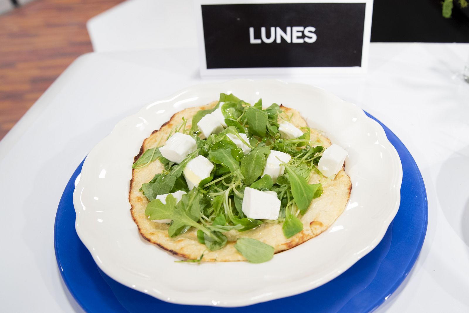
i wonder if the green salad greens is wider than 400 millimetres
No.

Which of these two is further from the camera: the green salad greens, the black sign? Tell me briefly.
The black sign.

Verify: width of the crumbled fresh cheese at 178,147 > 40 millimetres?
No.

